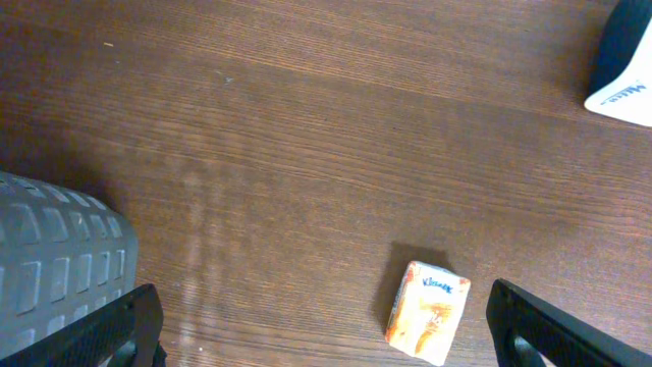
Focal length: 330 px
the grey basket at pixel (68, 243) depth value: 20.6 cm.
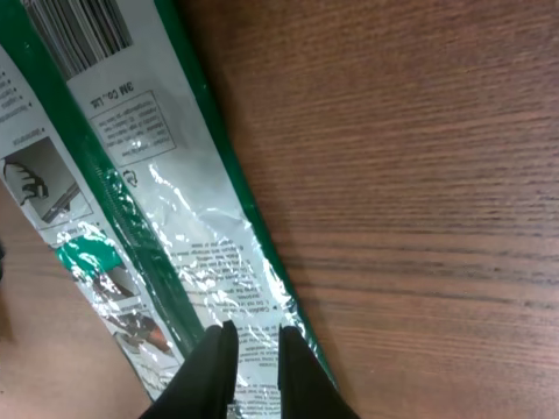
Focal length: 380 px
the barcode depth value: 13.2 cm.
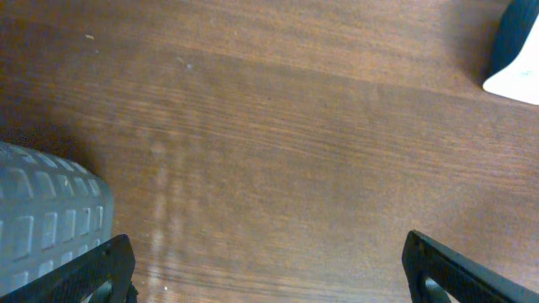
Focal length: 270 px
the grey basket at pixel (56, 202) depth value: 20.6 cm.
